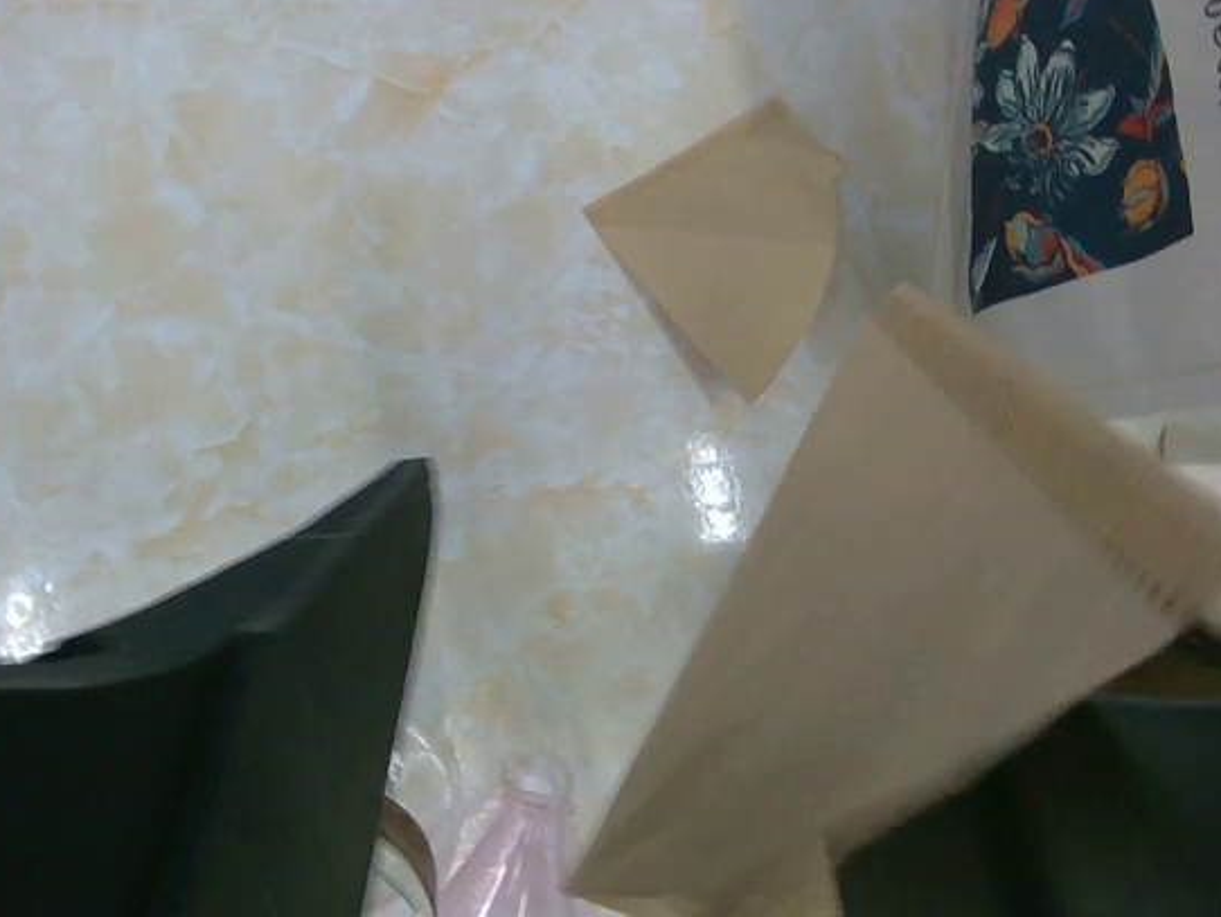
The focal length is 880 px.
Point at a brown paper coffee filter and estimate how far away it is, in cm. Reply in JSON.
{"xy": [726, 230], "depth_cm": 39.9}
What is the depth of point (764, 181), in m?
0.409
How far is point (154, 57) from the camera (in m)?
0.385
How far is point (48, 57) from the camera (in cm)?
37.7
